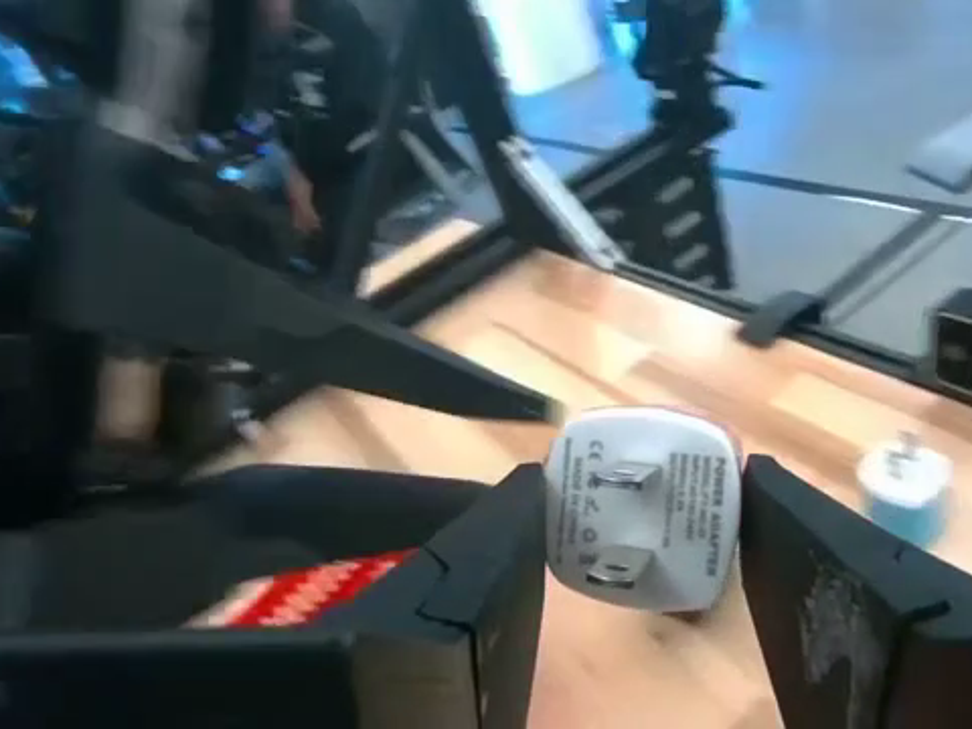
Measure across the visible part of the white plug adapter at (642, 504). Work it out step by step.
True span ~ 2.9 cm
Edges: (638, 607), (646, 407)
Span in pixels = sqrt((646 - 638)**2 + (607 - 407)**2) = 200 px
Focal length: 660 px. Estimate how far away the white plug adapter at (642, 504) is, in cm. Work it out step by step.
Depth = focal length * true span / span in pixels = 660 * 2.9 / 200 = 9.6 cm
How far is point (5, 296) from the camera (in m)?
0.10
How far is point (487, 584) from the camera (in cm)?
6.5
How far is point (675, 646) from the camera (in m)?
0.29
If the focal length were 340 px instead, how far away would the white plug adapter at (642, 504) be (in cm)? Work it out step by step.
Depth = focal length * true span / span in pixels = 340 * 2.9 / 200 = 4.9 cm
